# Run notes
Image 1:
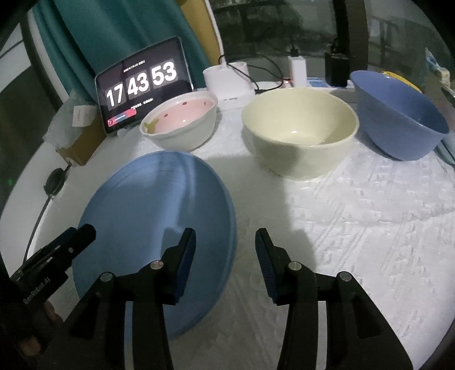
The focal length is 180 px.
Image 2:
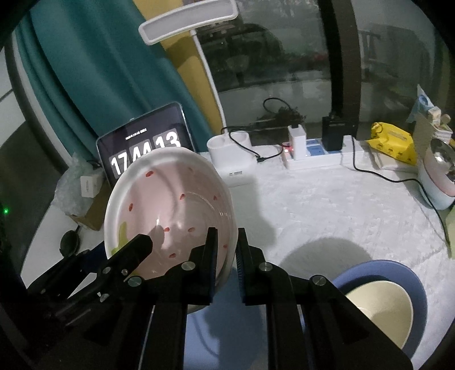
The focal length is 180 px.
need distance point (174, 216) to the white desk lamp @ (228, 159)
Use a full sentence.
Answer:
The distance separating point (174, 216) and the white desk lamp @ (228, 159) is roughly 0.226 m.
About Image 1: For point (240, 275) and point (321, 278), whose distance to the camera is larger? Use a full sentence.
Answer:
Of the pair point (240, 275) and point (321, 278), the one farther out is point (240, 275).
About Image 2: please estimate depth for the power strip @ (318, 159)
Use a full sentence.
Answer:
The distance between the lens and the power strip @ (318, 159) is 0.320 m.
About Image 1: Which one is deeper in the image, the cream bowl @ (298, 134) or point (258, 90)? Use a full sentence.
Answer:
Of point (258, 90) and the cream bowl @ (298, 134), the camera is farther from point (258, 90).
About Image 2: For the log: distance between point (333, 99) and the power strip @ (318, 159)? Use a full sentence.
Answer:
The real-world distance between point (333, 99) and the power strip @ (318, 159) is approximately 0.246 m.
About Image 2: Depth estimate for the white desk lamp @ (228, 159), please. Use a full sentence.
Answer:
From the look of it, the white desk lamp @ (228, 159) is 0.365 m from the camera.
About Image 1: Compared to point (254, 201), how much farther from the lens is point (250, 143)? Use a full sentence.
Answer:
The depth of point (250, 143) exceeds that of point (254, 201) by 0.057 m.
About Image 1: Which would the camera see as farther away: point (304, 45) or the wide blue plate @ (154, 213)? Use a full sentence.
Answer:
Between point (304, 45) and the wide blue plate @ (154, 213), the one lying at greater depth is point (304, 45).
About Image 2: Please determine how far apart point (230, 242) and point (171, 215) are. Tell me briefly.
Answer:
The 3D distance between point (230, 242) and point (171, 215) comes to 0.084 m.
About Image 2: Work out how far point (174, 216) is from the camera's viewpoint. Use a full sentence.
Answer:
From the look of it, point (174, 216) is 0.162 m from the camera.
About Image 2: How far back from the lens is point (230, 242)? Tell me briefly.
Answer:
From the lens, point (230, 242) is about 0.099 m away.
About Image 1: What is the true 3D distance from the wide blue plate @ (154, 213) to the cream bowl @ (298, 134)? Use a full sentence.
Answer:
The vector from the wide blue plate @ (154, 213) to the cream bowl @ (298, 134) has a length of 0.205 m.
